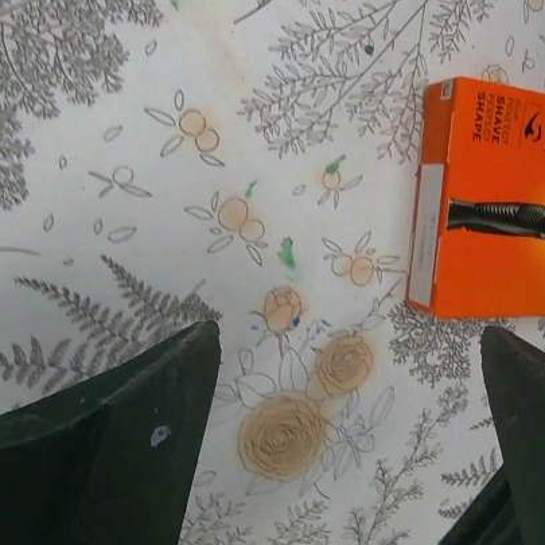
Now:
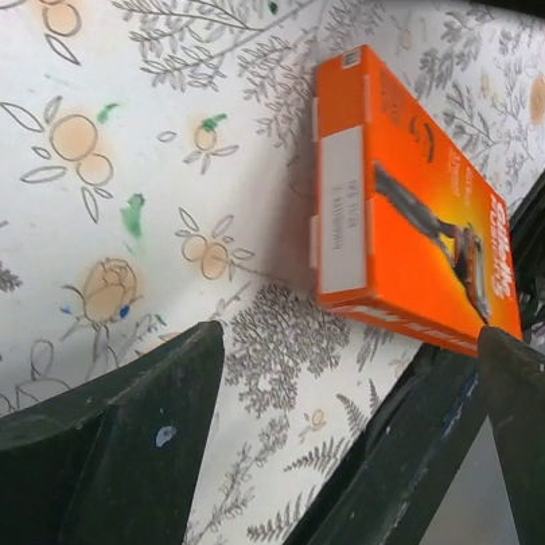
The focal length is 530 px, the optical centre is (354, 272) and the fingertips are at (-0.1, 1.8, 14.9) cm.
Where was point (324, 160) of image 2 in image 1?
[421, 187]
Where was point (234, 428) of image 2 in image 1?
[411, 396]
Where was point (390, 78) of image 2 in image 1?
[495, 91]
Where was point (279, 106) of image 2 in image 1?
[395, 129]
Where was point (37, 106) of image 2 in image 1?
[205, 203]
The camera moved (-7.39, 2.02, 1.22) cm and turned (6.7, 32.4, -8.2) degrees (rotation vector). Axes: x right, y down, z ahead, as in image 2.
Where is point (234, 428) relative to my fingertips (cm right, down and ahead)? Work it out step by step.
In image 1: (411, 396)
Lens distortion: small
Without the rotation = (411, 396) rotated by (-6.7, -32.4, 8.2) degrees = (61, 469)
Shift in x = 61 - 234 = -173 px
Pixels from centre = 61 - 354 = -293 px
Depth = (focal length × move right - pixels from centre × move ahead) / shift = (530 × (-7.39) - (-293) × 1.22) / (-173) = (-3916.7 - (-357.46)) / (-173) = -3559.24 / (-173) = 20.6 cm
Right of the camera = (x - centre x) × depth / focal length = (234 - 354) × 20.6 / 530 = -4.7 cm
Down from the camera = (y - centre y) × depth / focal length = (428 - 272) × 20.6 / 530 = 6.1 cm
Offset = (right, down, depth) - fingertips = (-4.7, 6.1, 20.6) - (-0.1, 1.8, 14.9) = (-4.6, 4.3, 5.7) cm
Between the fingers? no
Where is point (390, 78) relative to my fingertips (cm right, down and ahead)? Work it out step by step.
In image 1: (495, 91)
Lens distortion: small
Without the rotation = (495, 91) rotated by (-6.7, -32.4, 8.2) degrees = (208, 158)
Shift in x = 208 - 390 = -182 px
Pixels from centre = 208 - 354 = -146 px
Depth = (focal length × move right - pixels from centre × move ahead) / shift = (530 × (-7.39) - (-146) × 1.22) / (-182) = (-3916.7 - (-178.12)) / (-182) = -3738.58 / (-182) = 20.5 cm
Right of the camera = (x - centre x) × depth / focal length = (390 - 354) × 20.5 / 530 = 1.4 cm
Down from the camera = (y - centre y) × depth / focal length = (78 - 272) × 20.5 / 530 = -7.5 cm
Offset = (right, down, depth) - fingertips = (1.4, -7.5, 20.5) - (-0.1, 1.8, 14.9) = (1.5, -9.3, 5.6) cm
Between the fingers? no
